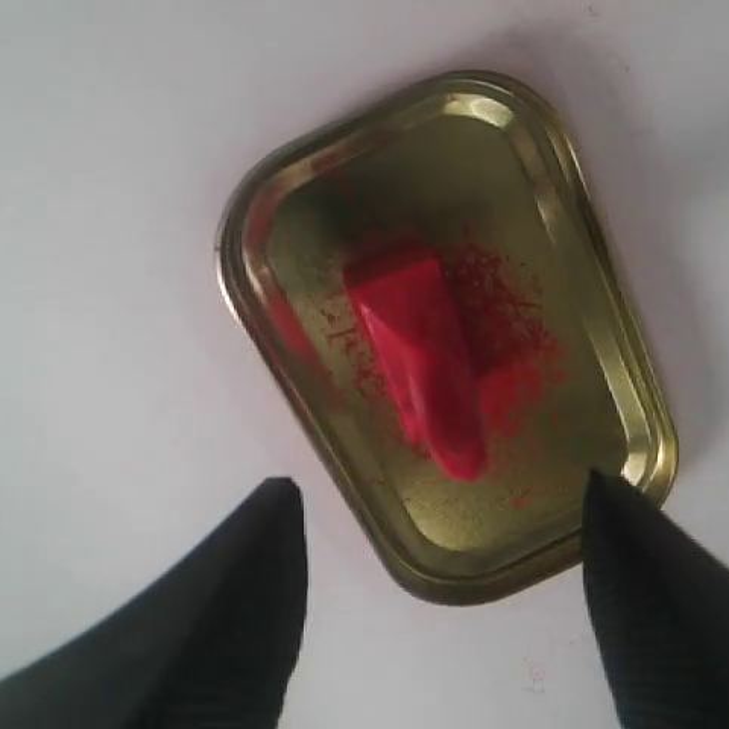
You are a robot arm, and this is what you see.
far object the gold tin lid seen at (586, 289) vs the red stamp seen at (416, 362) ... The gold tin lid
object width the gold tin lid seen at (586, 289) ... 8.5 cm
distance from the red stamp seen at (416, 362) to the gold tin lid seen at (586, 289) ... 5.9 cm
